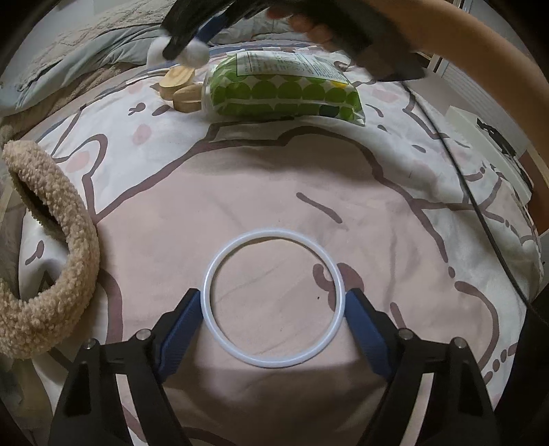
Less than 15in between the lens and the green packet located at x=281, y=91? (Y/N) Y
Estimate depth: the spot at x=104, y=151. ~17.2cm
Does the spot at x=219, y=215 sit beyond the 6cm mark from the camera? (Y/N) Y
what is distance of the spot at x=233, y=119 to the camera ~19.5cm
